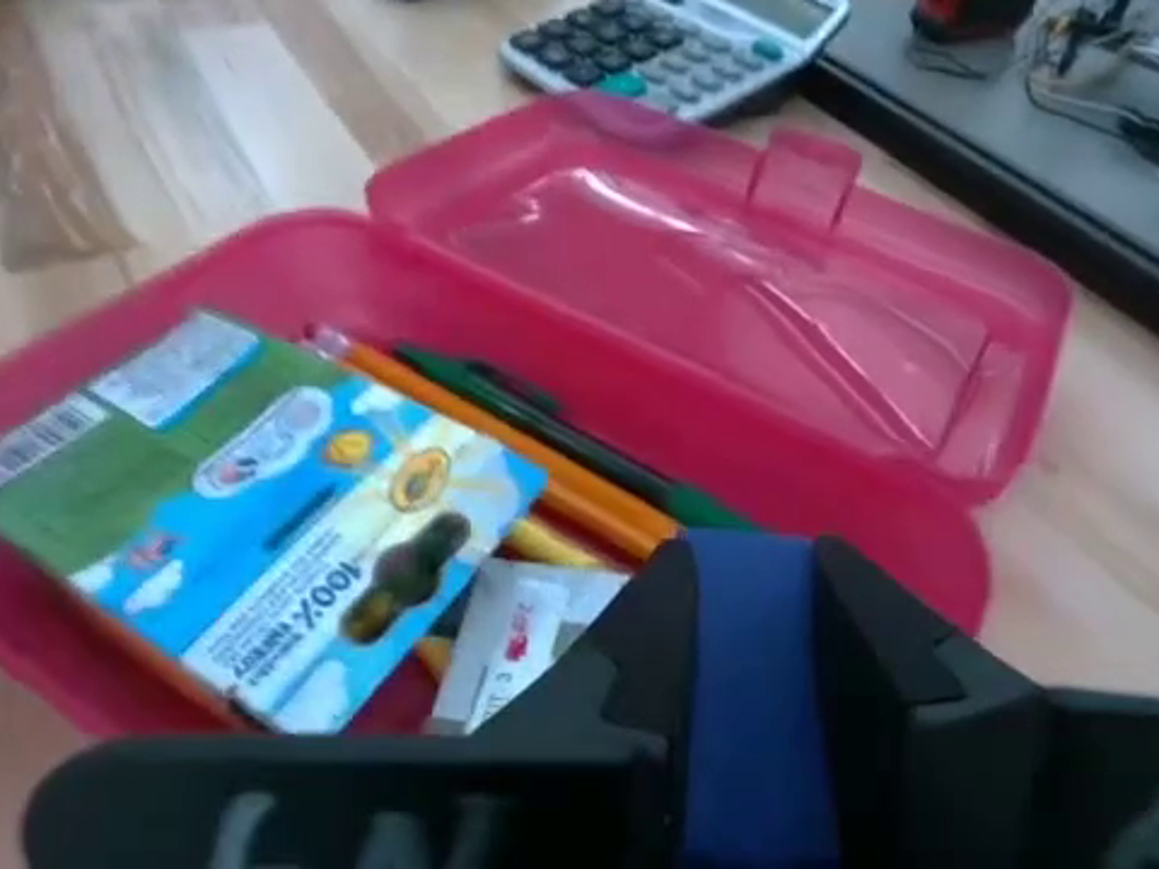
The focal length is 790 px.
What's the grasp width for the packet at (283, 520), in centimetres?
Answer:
7.4 cm
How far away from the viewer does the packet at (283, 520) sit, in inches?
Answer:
6.2 in
